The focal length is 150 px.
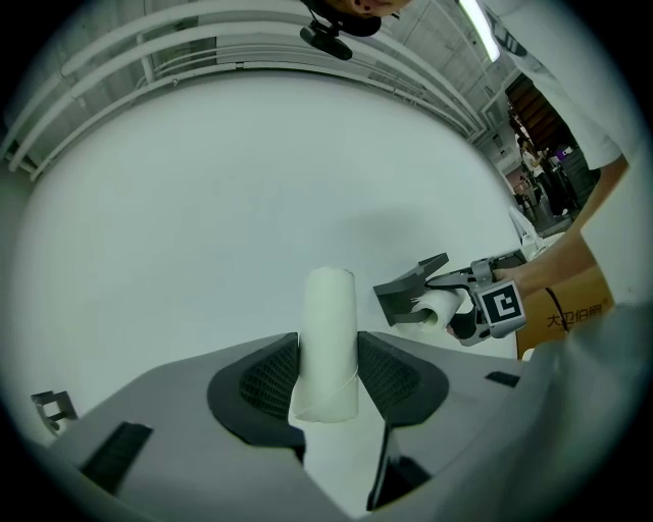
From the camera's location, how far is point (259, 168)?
37.6cm

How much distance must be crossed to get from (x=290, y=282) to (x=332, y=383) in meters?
0.22

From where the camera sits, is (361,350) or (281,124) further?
(281,124)

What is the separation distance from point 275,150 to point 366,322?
559mm

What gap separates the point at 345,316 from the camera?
114 mm

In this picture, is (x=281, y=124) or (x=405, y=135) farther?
(x=405, y=135)

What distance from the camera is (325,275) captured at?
124mm

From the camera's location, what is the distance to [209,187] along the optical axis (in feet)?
1.03

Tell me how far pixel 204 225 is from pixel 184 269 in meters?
0.10

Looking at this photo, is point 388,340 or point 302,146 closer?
point 388,340

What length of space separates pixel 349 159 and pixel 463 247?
61.6cm

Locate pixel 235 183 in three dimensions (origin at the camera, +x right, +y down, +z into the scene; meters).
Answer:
(-0.236, -0.196, 0.337)

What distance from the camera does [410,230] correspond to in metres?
0.45

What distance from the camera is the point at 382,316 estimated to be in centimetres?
32.1

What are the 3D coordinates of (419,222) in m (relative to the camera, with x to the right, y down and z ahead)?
(0.327, -0.129, 0.489)

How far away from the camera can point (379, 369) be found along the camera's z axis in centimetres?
8.2

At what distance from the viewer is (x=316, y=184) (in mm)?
409

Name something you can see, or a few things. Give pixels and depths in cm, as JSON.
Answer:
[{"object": "tube", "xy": [328, 345], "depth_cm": 10.5}]
